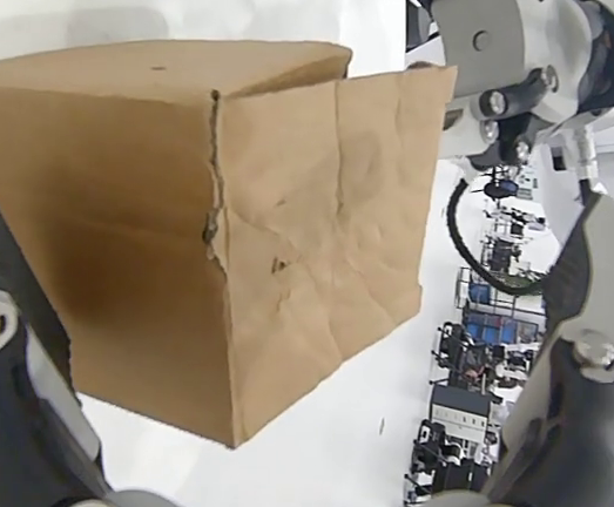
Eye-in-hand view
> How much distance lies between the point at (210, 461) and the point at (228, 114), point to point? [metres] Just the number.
0.269
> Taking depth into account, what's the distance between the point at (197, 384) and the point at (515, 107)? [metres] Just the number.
0.155
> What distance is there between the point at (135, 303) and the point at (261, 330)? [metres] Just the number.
0.029
